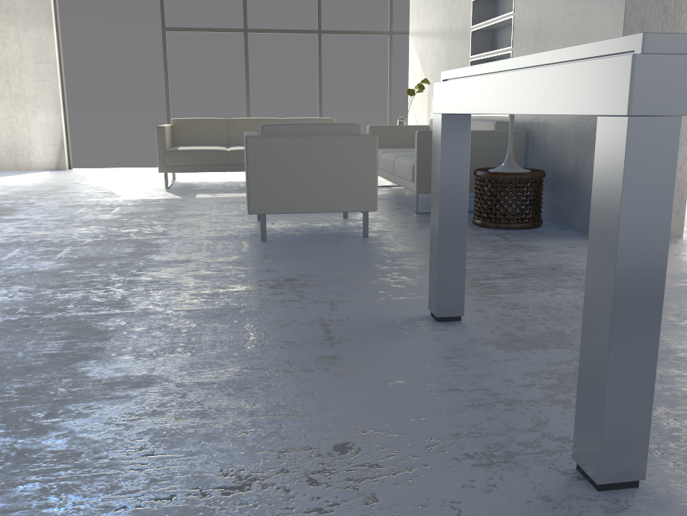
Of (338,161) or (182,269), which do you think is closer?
(182,269)

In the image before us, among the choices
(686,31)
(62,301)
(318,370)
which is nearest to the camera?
(318,370)

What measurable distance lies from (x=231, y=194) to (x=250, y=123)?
1.33 m

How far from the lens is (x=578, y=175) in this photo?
4.06 meters

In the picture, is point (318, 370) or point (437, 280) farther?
point (437, 280)

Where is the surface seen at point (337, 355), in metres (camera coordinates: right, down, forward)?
(-0.02, 0.30, 2.02)

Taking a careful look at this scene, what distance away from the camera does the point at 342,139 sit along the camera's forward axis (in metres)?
3.73

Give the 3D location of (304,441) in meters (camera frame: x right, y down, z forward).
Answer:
(-0.09, 0.41, 1.49)

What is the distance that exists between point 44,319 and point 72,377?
61cm

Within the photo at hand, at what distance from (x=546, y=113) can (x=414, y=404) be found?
30.4 inches

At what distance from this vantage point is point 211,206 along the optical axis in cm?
517

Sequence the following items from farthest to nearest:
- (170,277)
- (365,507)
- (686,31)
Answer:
(686,31), (170,277), (365,507)

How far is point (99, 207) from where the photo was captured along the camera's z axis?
515 cm

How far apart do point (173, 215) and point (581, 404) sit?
12.7 ft

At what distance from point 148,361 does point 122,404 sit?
30 centimetres

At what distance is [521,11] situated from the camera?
4.78 meters

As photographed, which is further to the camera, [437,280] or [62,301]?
[62,301]

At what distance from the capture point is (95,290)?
109 inches

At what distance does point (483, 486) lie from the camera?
1.31 metres

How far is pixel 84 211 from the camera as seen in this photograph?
496 centimetres

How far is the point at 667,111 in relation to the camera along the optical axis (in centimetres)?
113

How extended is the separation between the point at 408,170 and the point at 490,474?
11.9ft

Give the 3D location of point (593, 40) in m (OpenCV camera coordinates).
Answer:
(1.45, -1.26, 3.82)
